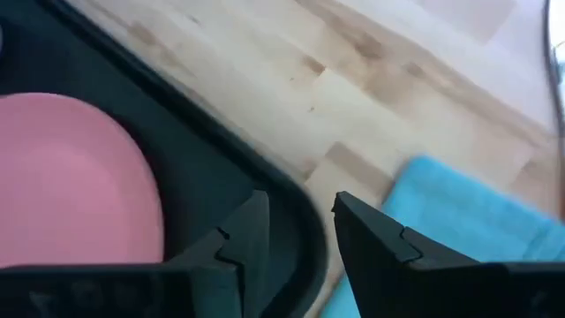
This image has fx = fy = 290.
What's the distance from my viewpoint to the spot at (149,108)? 25.8 cm
does the spot at (223,229) sit further than 10 cm away from the lens
(Y/N) N
Can you tell how far the spot at (521,82) is from the camera? 22.9 cm
Camera-to-spot at (481,200) range? 21.8 cm
How much distance separates the camera from the spot at (409,184)? 22.4 cm
Give an estimate of the distance between the spot at (535,227) and the spot at (223,229). 24.2 cm
If I'm looking through this camera, how far away is the spot at (440,215)? 22.1 cm
